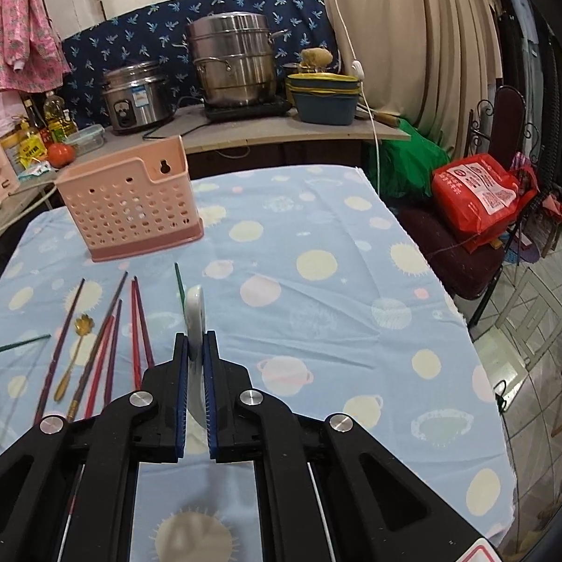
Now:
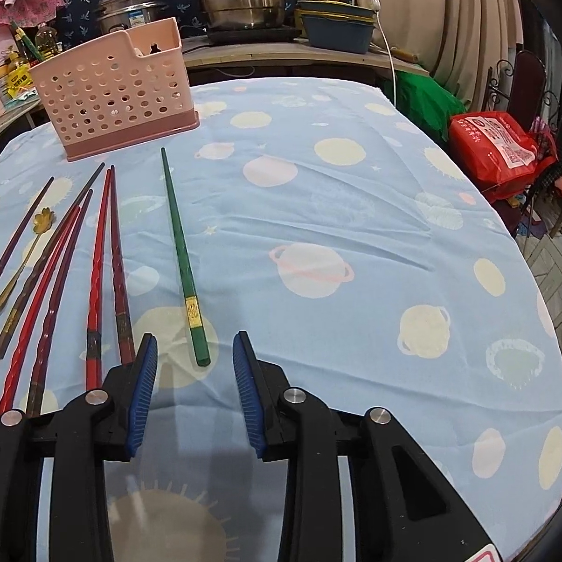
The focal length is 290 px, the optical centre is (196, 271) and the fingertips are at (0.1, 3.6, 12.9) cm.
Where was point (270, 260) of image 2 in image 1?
[257, 369]
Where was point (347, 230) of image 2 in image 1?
[313, 343]
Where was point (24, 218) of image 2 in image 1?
[65, 319]
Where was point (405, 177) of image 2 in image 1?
[367, 286]
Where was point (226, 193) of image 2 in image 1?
[227, 314]
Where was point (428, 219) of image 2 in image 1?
[379, 324]
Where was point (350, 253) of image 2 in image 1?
[313, 362]
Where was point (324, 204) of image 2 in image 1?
[299, 322]
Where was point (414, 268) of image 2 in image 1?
[360, 368]
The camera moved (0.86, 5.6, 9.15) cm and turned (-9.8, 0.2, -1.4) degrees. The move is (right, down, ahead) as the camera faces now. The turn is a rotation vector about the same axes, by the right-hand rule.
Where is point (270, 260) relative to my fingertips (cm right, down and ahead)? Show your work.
In image 1: (257, 369)
Lens distortion: too large to triangulate
Estimated depth ~ 17.6 cm
Right of the camera = (x - centre x) * depth / focal length = (270 - 196) * 17.6 / 290 = 4.5 cm
Down from the camera = (y - centre y) * depth / focal length = (260 - 271) * 17.6 / 290 = -0.7 cm
From the fingertips = (right, down, depth) - fingertips = (4.5, -0.7, 17.6) - (0.1, 3.6, 12.9) = (4.4, -4.3, 4.7) cm
Is that point where the fingertips would close? no
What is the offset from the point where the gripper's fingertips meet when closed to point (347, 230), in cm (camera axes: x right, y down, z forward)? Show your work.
In image 1: (313, 343)
Lens distortion: too large to triangulate
Estimated depth ~ 17.8 cm
Right of the camera ~ 10.4 cm
Down from the camera ~ -2.8 cm
From the fingertips = (right, down, depth) - fingertips = (10.4, -2.8, 17.8) - (0.1, 3.6, 12.9) = (10.3, -6.4, 4.9) cm
Is that point where the fingertips would close? no
